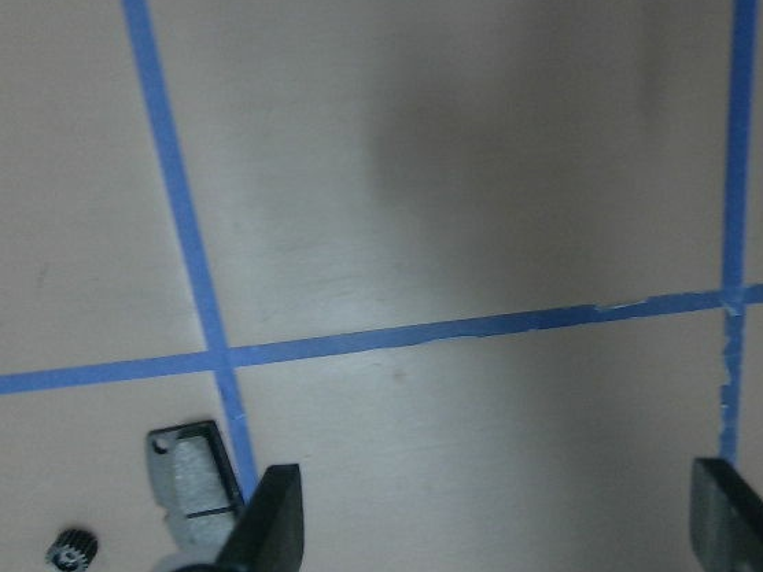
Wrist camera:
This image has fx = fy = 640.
fingertip distance (the small black toothed bearing gear at (72, 553)) (mm) ... 278
